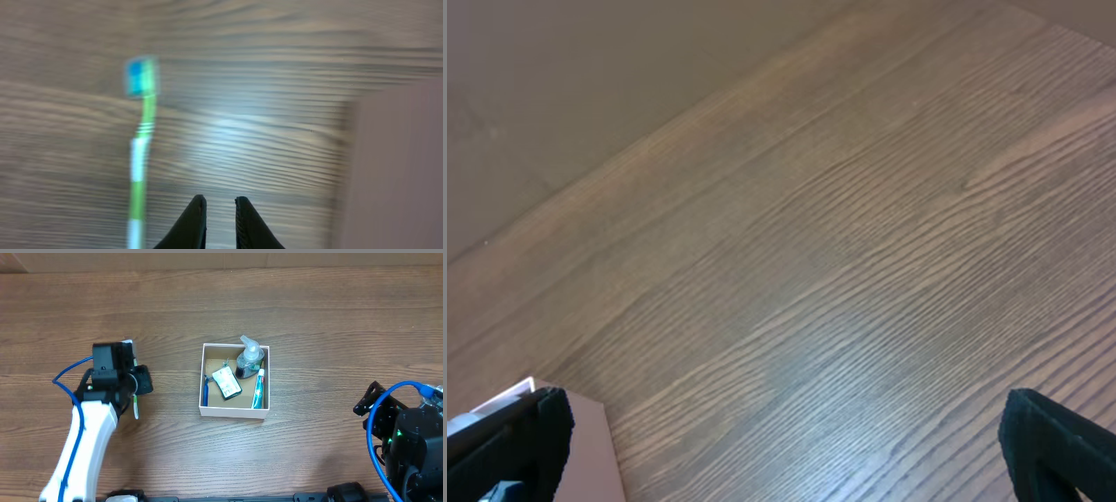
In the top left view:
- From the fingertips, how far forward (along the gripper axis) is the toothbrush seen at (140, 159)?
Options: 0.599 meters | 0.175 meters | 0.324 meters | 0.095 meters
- 0.095 meters
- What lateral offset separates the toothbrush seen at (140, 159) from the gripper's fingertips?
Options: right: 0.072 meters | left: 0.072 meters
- left: 0.072 meters
